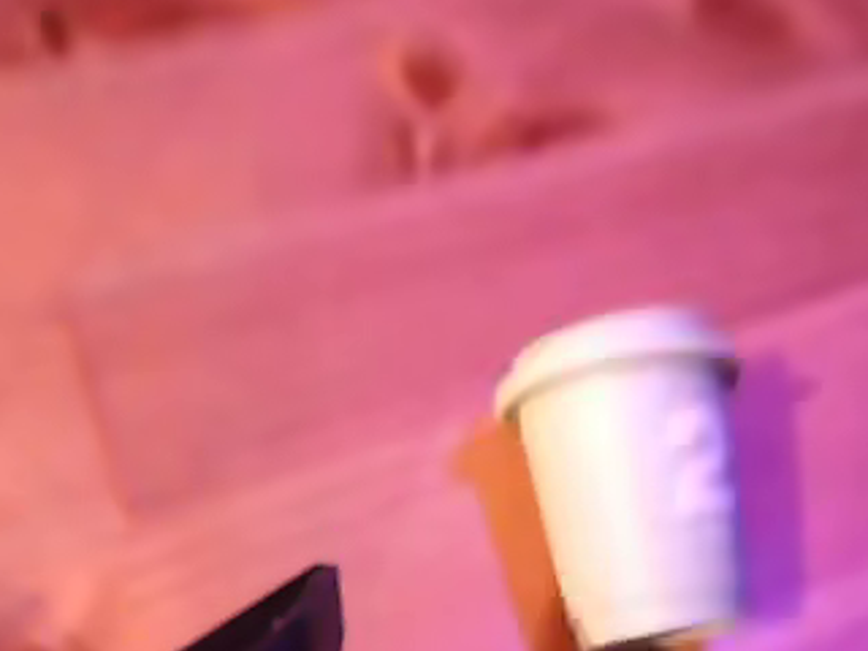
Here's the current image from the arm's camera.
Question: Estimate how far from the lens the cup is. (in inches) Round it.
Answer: Roughly 6 inches from the viewpoint.

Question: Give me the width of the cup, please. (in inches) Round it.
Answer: Approximately 1 inch.

